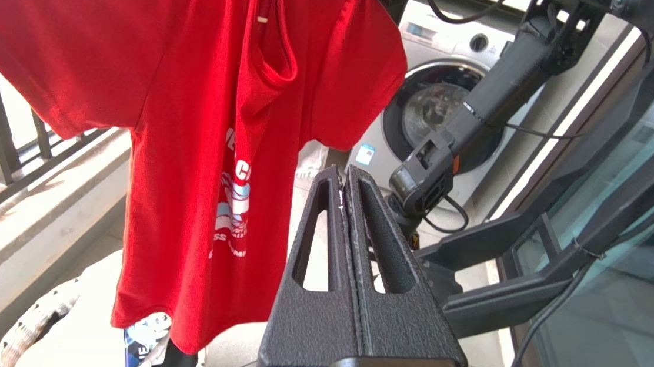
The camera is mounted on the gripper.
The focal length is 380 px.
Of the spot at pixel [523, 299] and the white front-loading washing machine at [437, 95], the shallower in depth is the spot at pixel [523, 299].
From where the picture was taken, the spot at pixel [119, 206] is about 1.3 metres away.
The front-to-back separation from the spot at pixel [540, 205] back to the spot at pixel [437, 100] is 1.1 metres.
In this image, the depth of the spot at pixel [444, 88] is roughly 1.5 metres.
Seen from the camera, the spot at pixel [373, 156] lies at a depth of 1.7 metres.
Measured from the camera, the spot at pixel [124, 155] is 1.2 metres away.
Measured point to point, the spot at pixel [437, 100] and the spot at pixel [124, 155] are 1.2 metres apart.
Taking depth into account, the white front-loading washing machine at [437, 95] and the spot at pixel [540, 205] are 1.2 metres apart.
